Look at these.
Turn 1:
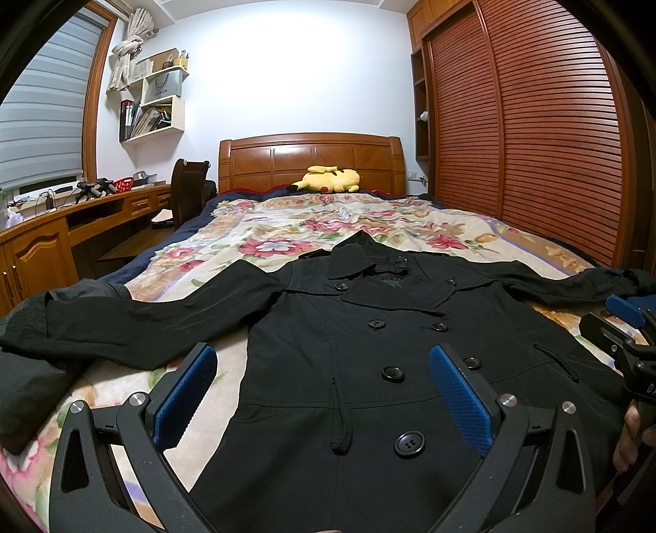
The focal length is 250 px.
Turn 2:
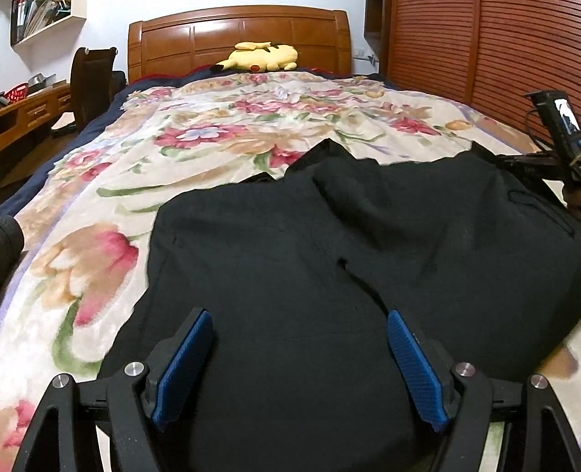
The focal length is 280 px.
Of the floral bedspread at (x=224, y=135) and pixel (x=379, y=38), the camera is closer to the floral bedspread at (x=224, y=135).
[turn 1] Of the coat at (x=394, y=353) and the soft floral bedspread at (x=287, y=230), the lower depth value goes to the coat.
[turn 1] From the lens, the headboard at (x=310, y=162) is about 174 cm away.
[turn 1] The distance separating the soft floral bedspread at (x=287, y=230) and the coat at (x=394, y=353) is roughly 70 cm.
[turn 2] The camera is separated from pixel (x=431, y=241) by 18 cm.
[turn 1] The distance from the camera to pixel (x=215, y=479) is 13 cm.
